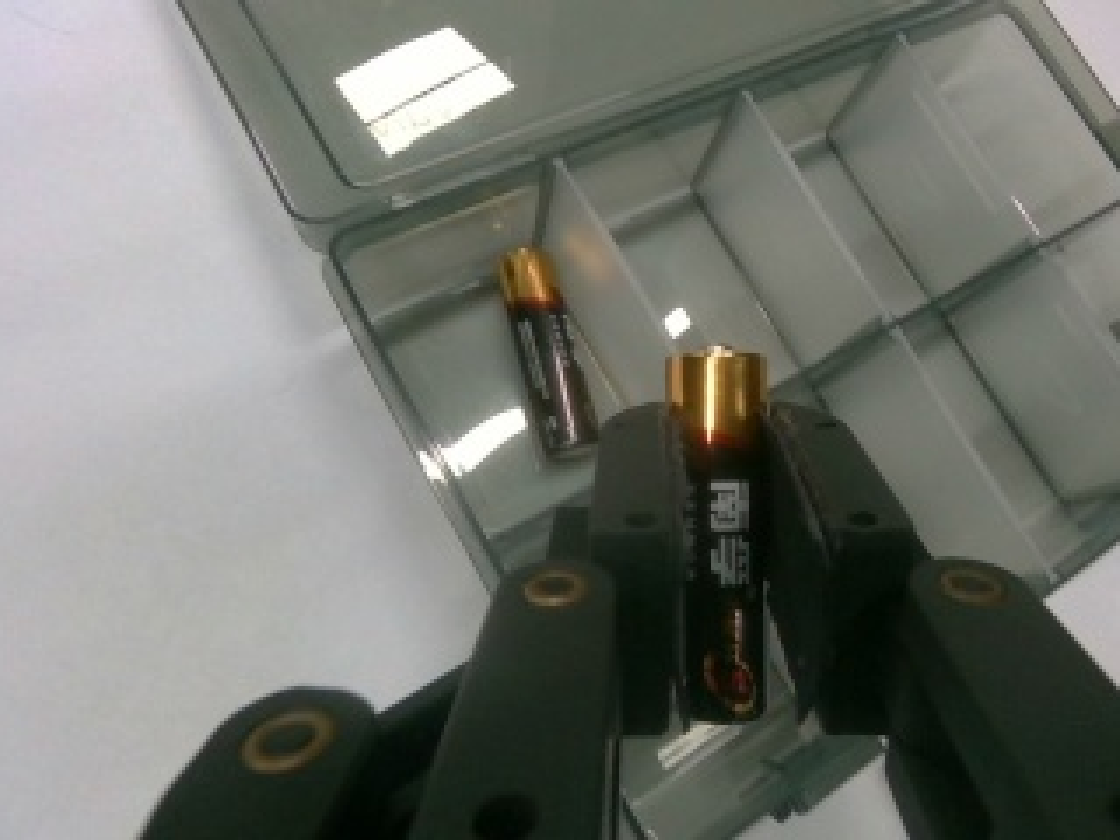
1. Quick check: width of the gold cap at pixel (712, 376) (centimeters)?
1.1 cm
2. i need the depth for the smoke-grey compartment box
a: 45.6 cm
b: 22.0 cm
c: 10.6 cm
d: 94.5 cm
b
